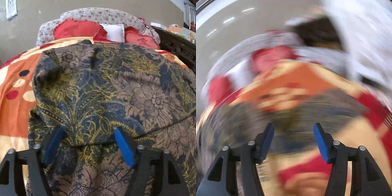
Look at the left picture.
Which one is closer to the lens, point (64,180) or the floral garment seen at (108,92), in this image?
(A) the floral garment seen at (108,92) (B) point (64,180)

(B)

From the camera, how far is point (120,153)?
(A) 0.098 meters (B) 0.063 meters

(A)

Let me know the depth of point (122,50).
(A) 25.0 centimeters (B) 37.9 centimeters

(A)

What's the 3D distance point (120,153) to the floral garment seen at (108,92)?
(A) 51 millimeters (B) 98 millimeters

(B)

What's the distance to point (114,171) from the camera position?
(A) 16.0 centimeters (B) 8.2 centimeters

(B)

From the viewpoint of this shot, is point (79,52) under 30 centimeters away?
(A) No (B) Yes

(B)

